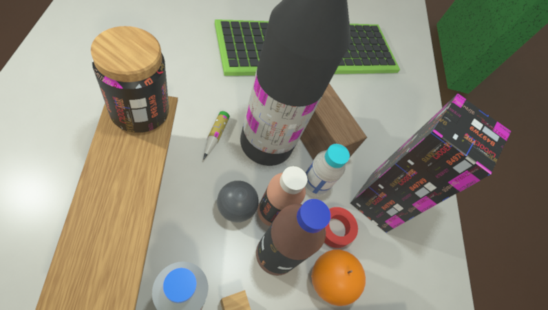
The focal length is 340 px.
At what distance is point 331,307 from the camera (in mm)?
446

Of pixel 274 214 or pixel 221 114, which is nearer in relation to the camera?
pixel 274 214

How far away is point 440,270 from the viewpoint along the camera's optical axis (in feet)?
1.65

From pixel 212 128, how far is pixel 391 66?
1.293ft

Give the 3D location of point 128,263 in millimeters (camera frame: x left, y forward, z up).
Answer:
(146, 340, -110)

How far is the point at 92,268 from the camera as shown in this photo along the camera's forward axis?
331 mm

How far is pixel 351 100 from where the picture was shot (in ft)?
2.07

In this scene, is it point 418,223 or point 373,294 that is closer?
point 373,294

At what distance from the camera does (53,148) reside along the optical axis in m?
0.47

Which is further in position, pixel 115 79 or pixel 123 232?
pixel 123 232

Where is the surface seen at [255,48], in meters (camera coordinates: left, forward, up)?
(0.034, 0.623, 0.196)

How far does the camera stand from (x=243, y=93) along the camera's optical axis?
58.5 centimetres

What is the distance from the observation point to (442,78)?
1795mm

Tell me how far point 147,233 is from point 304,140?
287 mm

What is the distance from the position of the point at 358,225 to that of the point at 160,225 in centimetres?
28.7

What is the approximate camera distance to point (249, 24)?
2.136 ft

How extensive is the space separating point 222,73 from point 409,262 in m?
0.43
